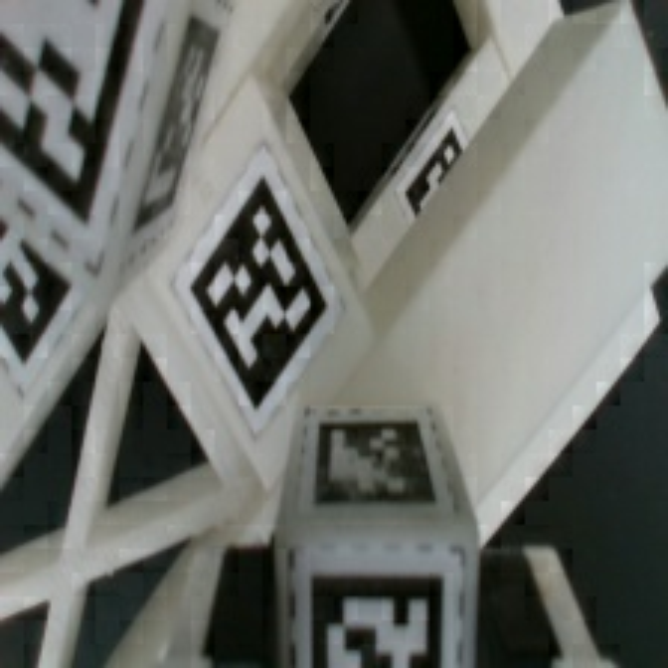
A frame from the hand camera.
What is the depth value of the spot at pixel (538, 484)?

22.5 centimetres

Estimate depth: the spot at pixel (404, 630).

6.9 centimetres

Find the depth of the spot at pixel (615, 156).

9.7 centimetres

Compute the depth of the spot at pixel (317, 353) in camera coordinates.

10.3 centimetres

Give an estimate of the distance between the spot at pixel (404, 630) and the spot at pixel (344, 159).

14.8 centimetres

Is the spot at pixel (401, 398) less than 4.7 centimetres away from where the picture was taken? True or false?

false

